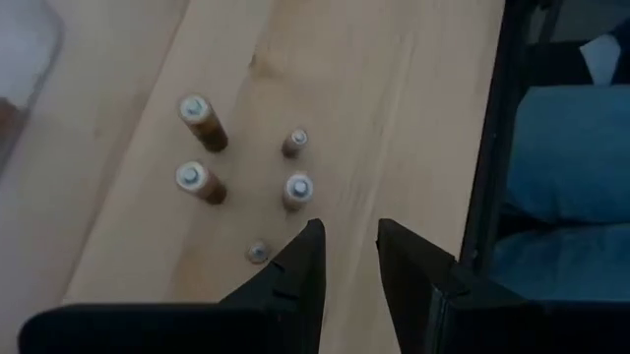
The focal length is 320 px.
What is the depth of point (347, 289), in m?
0.173
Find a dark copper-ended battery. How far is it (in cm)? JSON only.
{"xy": [198, 114], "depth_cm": 13.0}
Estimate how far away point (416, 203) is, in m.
0.187
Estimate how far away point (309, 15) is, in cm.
19.9
